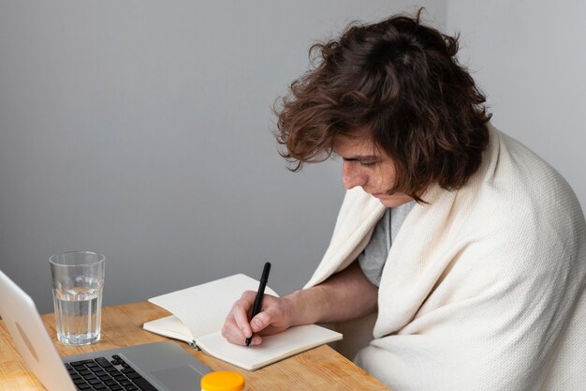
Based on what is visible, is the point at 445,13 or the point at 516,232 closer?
the point at 516,232

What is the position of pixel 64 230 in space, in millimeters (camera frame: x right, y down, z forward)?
(-792, 120, 2842)

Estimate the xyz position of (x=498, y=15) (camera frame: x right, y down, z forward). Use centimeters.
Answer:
(81, -70, 322)

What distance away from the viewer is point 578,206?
1520 mm

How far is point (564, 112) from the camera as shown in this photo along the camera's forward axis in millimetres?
2971

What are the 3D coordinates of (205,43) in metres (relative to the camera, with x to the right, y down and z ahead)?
(-0.32, -0.55, 2.97)

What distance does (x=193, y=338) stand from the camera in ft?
4.67

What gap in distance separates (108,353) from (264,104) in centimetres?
190

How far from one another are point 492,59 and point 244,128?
103 cm

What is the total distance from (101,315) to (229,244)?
1650 millimetres

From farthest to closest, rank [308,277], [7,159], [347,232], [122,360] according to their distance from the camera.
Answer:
1. [308,277]
2. [7,159]
3. [347,232]
4. [122,360]

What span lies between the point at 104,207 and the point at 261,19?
907 mm

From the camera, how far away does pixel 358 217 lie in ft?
5.68

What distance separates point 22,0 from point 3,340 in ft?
5.09

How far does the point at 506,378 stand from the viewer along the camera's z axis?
1.38 m

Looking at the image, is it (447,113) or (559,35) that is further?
(559,35)

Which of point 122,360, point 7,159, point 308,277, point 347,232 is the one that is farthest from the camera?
point 308,277

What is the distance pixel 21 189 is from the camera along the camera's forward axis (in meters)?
2.75

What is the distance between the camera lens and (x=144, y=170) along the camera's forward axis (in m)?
2.95

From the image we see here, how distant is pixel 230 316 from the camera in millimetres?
1466

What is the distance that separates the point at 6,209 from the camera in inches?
108

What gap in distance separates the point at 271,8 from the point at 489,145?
1754 millimetres

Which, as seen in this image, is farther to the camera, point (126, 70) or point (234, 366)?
point (126, 70)
